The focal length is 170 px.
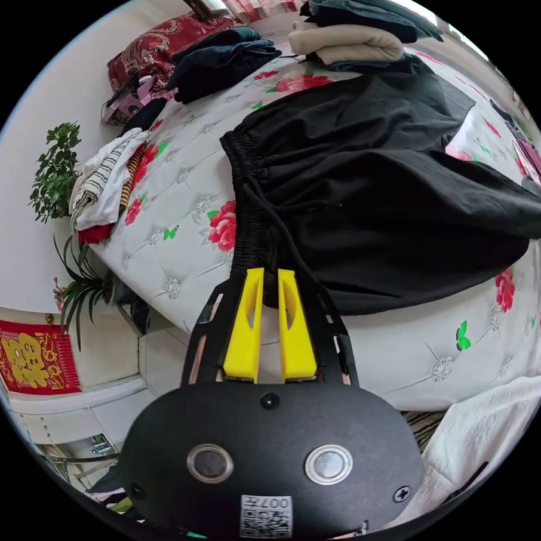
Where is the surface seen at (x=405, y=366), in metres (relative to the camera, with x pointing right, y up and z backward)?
(0.156, -0.111, -0.137)

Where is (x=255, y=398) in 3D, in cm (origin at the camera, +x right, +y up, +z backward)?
(-0.5, -4.3, -4.7)

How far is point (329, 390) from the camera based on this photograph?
0.05m

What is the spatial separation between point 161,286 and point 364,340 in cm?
31.6

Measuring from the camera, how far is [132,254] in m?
0.31

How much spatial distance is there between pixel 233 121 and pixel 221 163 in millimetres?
140

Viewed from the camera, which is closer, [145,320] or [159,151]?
[159,151]

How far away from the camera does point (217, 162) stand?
0.27 metres

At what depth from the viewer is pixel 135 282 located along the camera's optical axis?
0.29m

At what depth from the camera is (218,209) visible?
0.25 meters

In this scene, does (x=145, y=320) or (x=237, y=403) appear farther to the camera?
(x=145, y=320)

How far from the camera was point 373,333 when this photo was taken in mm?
159

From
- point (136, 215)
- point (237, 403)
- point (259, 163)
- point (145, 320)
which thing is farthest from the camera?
point (145, 320)

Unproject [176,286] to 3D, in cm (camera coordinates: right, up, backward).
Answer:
(-15.2, -2.6, -24.7)

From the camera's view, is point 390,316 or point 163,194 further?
point 163,194

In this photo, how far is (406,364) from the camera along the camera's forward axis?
0.450 feet

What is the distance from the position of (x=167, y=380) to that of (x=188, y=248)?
5.792ft

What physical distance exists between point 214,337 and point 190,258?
20.6 cm

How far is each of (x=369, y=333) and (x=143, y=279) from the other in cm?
38.5

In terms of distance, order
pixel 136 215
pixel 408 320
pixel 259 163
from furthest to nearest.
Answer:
1. pixel 136 215
2. pixel 259 163
3. pixel 408 320

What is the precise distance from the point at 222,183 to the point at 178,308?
21.7 cm

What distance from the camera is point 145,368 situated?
1.42 meters

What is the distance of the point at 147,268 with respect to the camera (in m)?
0.28
